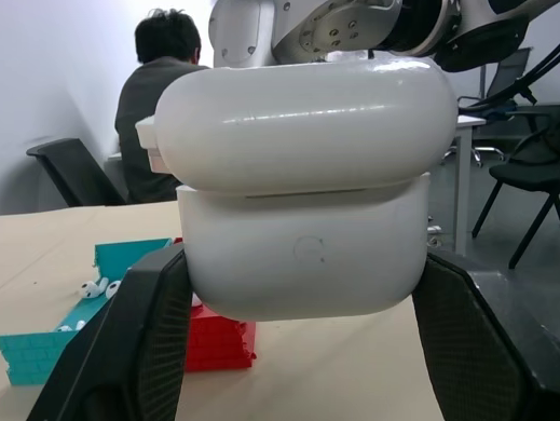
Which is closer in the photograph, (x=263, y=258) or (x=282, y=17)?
(x=263, y=258)

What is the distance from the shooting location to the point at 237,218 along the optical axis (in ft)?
0.262

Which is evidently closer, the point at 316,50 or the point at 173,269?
the point at 173,269

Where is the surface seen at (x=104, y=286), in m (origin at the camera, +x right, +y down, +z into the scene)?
(-0.151, 0.065, 0.355)

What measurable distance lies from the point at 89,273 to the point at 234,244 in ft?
1.288

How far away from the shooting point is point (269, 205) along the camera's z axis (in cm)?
7.9

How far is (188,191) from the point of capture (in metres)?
0.084

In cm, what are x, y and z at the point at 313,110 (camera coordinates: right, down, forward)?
(0.5, -1.7, 7.2)

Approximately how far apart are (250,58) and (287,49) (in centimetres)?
2.5

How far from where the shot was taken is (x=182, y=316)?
8.3cm

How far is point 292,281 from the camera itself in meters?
0.080

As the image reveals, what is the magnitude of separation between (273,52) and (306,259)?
0.683 feet

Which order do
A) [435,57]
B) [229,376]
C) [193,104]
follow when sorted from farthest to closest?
1. [435,57]
2. [229,376]
3. [193,104]

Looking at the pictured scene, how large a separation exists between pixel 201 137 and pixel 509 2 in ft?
0.896

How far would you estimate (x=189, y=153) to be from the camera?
7.2cm

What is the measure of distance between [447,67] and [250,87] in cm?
29.3

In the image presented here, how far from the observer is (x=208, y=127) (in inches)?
2.79

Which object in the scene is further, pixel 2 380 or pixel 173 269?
pixel 2 380

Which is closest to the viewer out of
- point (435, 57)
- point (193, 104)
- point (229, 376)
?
point (193, 104)

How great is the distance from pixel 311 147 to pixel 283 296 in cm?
2.9

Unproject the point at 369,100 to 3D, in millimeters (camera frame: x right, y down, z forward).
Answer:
(15, -18, 72)

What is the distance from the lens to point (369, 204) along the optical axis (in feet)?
0.258

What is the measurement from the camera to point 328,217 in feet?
0.257
